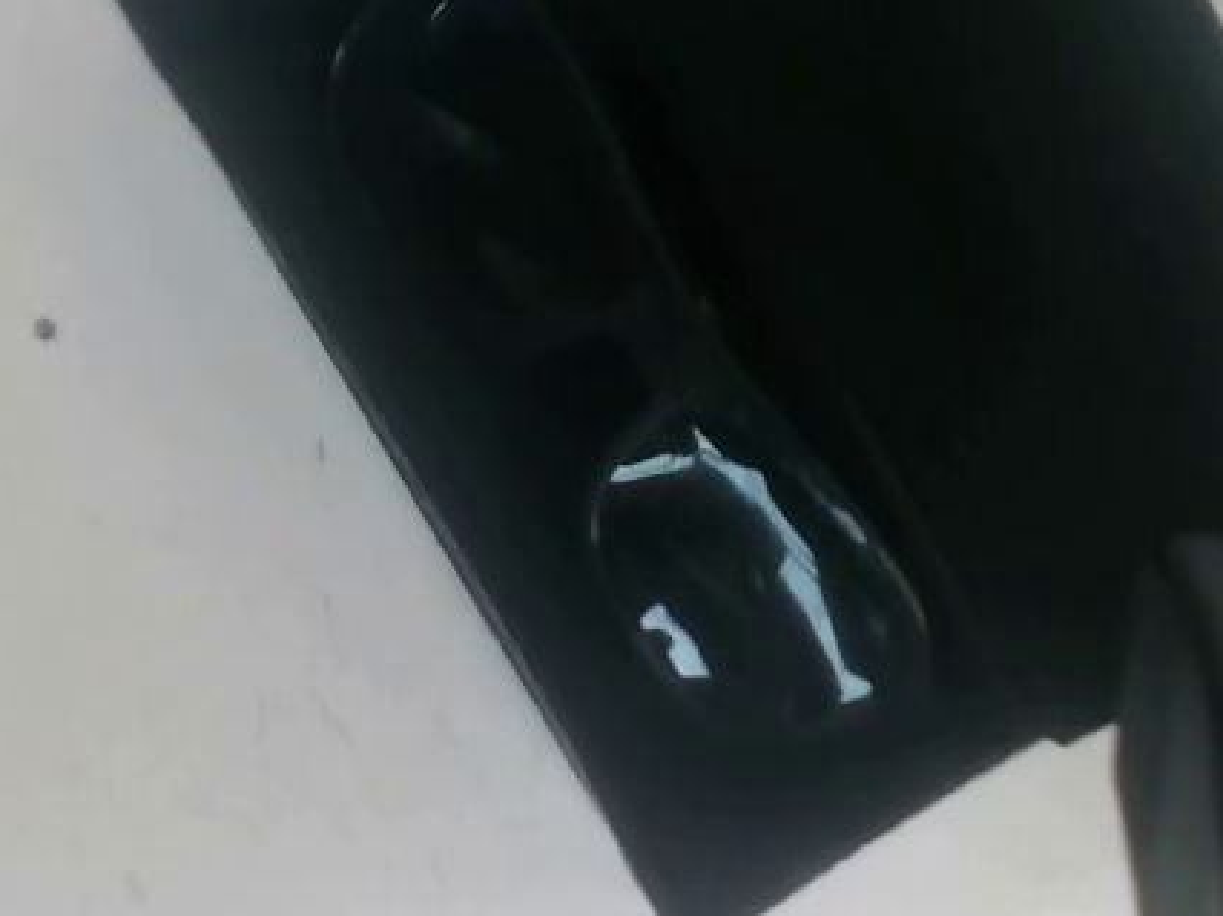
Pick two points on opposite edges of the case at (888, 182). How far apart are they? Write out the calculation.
Actual span ≈ 13.2 cm
Edge pixels: (385, 439), (1216, 15)
Span in the image = √((1216 - 385)² + (439 - 15)²) = 933 px
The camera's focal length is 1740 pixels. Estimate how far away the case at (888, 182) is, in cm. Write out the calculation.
Distance = focal length · actual span / span in the image = 1740 · 13.2 / 933 = 24.6 cm
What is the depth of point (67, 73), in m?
0.279
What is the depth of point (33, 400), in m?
0.280
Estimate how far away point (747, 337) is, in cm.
25.8
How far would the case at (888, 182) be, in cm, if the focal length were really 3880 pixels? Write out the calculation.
Distance = focal length · actual span / span in the image = 3880 · 13.2 / 933 = 54.9 cm
